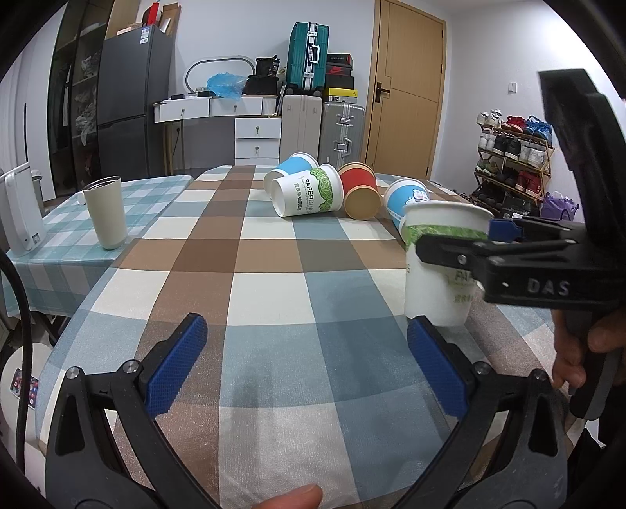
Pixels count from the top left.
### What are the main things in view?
Paper cups, checked tablecloths, suitcases, a shoe rack, a fridge, drawers, a door and black grippers.

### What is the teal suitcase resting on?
It appears to be resting on top of the upright grey and silver suitcases.

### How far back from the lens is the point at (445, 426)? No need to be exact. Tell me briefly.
Its depth is about 105mm.

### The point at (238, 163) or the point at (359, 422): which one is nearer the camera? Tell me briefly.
Should be the point at (359, 422).

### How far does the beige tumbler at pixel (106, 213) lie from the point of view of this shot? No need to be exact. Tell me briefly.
It's about 328mm away.

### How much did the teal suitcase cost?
I can't tell the teal suitcase's price from the photo.

